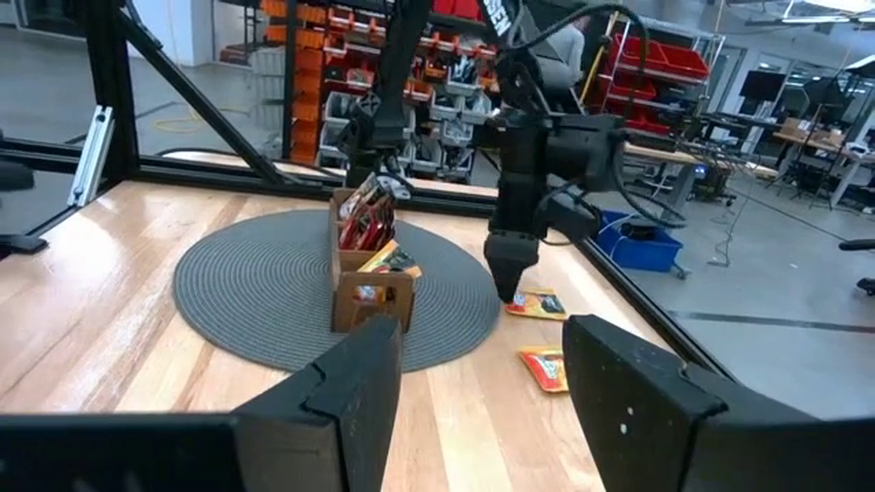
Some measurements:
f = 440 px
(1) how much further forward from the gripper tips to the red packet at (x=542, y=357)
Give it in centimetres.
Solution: 28.4 cm.
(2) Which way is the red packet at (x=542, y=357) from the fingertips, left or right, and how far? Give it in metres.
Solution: Right 0.092 m.
